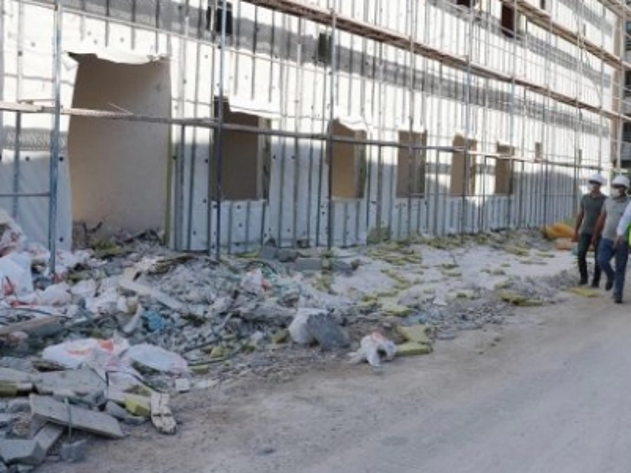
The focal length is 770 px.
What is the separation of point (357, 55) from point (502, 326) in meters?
7.76

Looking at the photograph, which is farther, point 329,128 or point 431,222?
point 431,222

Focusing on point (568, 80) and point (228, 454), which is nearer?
point (228, 454)

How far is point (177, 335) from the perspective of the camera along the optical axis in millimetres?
7056

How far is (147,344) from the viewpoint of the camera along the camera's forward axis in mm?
6534

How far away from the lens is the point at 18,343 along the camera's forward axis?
248 inches

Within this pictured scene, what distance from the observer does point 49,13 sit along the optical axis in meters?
9.48

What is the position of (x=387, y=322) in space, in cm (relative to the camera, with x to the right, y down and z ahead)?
(73, 87, 780)

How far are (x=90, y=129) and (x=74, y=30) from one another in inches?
108

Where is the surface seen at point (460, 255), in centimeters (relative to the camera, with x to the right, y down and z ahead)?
(273, 36, 1443)

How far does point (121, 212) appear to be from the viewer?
11917 millimetres

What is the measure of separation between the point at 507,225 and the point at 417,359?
1439 cm

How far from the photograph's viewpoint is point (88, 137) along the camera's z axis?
12.3m

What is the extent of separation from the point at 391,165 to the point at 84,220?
6.23m

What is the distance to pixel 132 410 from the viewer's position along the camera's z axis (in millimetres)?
5054

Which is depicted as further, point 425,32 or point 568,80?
point 568,80

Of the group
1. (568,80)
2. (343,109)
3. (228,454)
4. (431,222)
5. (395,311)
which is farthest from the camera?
(568,80)

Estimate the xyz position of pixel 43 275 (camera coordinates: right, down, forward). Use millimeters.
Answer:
(-2792, 400, 8373)

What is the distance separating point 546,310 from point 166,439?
5870mm

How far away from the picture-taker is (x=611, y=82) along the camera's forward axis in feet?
95.3

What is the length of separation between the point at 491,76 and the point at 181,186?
384 inches

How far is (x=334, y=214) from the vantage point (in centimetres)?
1418

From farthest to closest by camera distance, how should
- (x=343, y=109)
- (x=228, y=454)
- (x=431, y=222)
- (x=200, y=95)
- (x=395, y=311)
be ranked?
(x=431, y=222), (x=343, y=109), (x=200, y=95), (x=395, y=311), (x=228, y=454)
